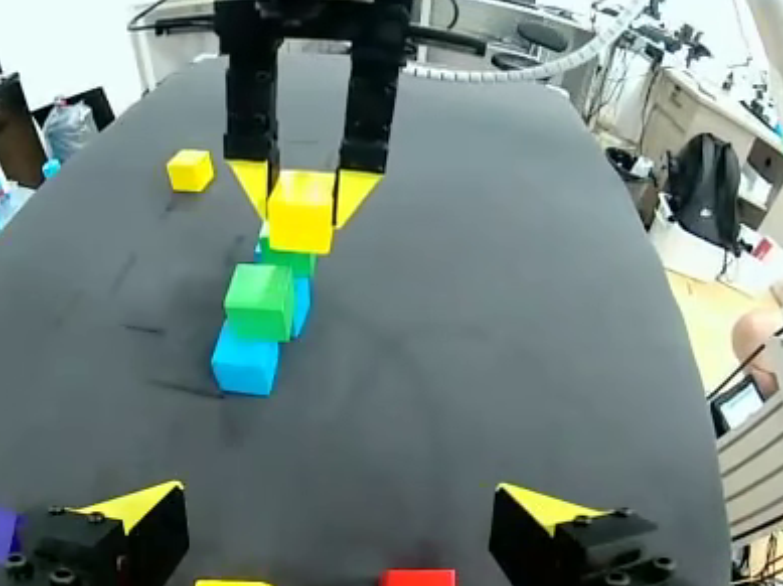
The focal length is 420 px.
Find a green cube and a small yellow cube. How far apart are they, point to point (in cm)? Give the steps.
Green cube: pixel (262, 297), depth ≈ 20.7 cm
Small yellow cube: pixel (302, 196), depth ≈ 19.3 cm
Difference in the image plane ≈ 5.1 cm
Depth difference = 20.7 - 19.3 = 1.4 cm
Straight-line distance = √(difference in the image plane² + depth difference²) = √(5.1² + 1.4²) = 5.3 cm
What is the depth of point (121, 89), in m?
2.23
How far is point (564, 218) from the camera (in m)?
0.35
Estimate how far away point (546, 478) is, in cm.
20.7
